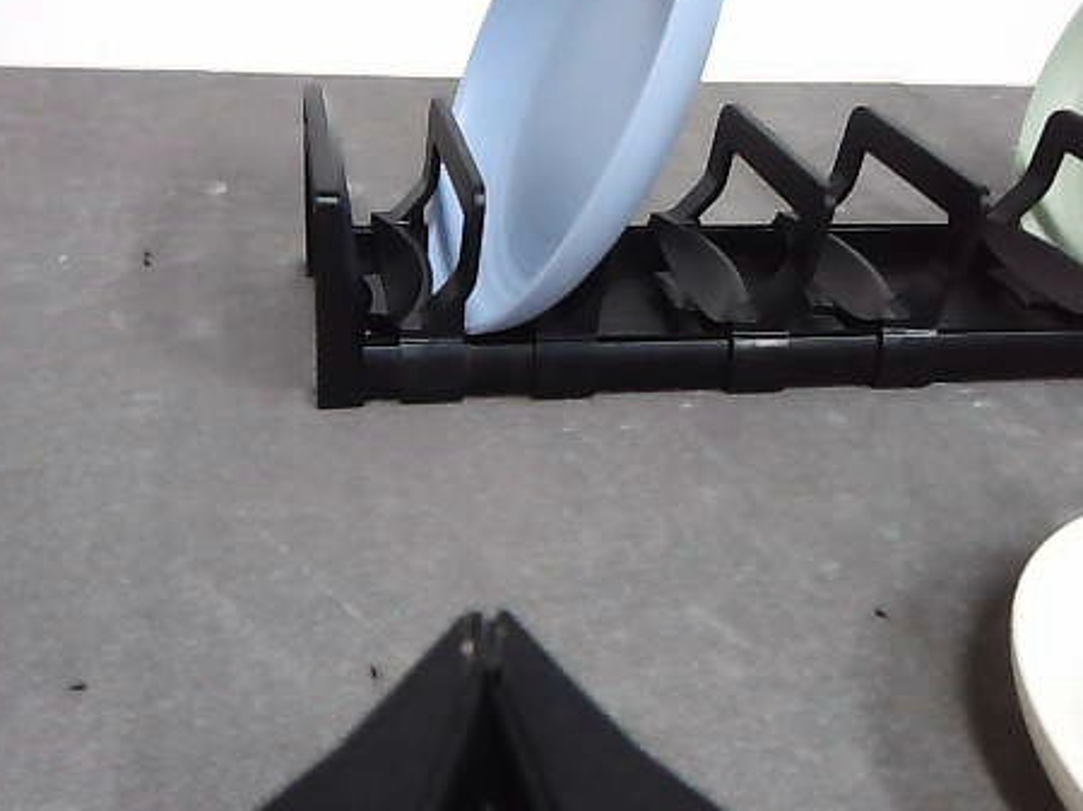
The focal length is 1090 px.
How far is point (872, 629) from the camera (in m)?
0.31
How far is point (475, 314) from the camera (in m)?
0.38
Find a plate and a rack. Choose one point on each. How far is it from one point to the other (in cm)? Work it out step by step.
Plate: at (593, 46), depth ≈ 41.6 cm
Rack: at (795, 299), depth ≈ 40.2 cm
Gap in the image plane ≈ 12.2 cm
Depth gap = 41.6 - 40.2 = 1.4 cm
Total distance = sqrt(gap in the image plane^2 + depth gap^2) = sqrt(12.2^2 + 1.4^2) = 12.3 cm
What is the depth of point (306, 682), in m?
0.28
